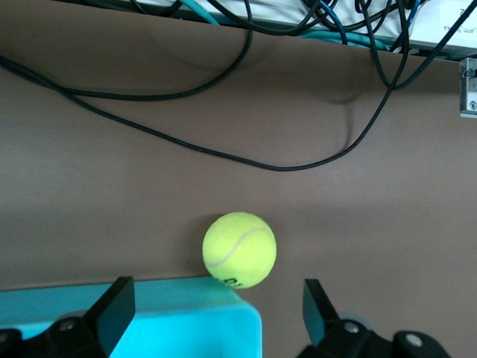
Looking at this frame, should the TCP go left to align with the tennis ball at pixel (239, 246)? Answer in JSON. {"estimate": false}
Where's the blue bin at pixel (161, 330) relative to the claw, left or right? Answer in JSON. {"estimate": "left"}
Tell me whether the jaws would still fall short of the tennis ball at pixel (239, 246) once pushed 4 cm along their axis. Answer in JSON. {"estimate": true}
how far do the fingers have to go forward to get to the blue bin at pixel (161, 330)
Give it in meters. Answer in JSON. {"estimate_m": 0.097}
